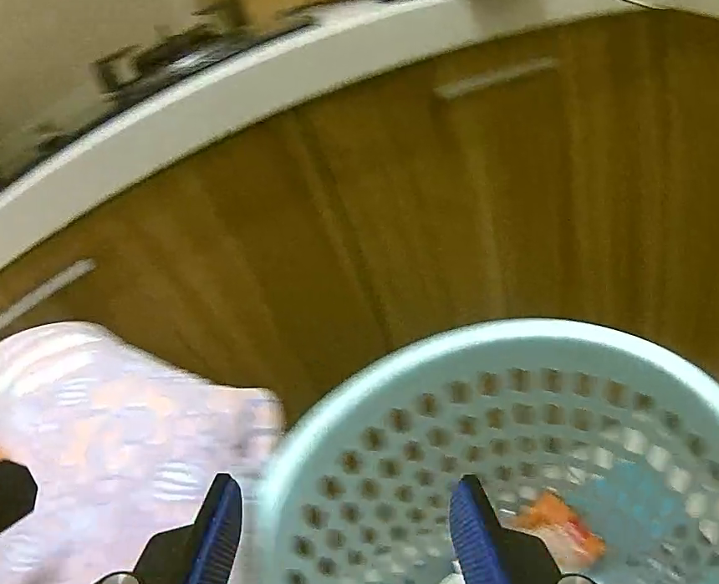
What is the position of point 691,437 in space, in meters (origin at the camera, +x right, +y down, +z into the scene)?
(0.184, 0.073, 0.232)

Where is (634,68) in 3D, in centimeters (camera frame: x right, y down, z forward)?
(32.5, -28.0, 51.3)

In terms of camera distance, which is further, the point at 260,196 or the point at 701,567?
the point at 260,196

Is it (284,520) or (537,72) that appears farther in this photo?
(537,72)

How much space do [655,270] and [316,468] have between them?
660 millimetres

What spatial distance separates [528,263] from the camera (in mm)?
616

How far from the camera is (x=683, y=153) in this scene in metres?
0.568

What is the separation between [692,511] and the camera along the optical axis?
236 mm

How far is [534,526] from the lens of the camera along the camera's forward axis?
1.132ft

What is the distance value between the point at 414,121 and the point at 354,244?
0.139 metres

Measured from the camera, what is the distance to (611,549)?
33.7 cm

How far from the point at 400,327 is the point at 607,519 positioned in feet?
1.078

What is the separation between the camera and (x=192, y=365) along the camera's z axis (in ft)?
1.730

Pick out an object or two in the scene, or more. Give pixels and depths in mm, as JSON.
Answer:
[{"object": "light blue basket", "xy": [644, 568], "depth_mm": 298}]

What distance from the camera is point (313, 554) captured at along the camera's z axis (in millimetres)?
263

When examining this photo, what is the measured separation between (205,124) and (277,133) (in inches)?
2.60

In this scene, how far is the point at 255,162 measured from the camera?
1.468ft

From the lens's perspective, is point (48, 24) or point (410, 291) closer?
point (410, 291)
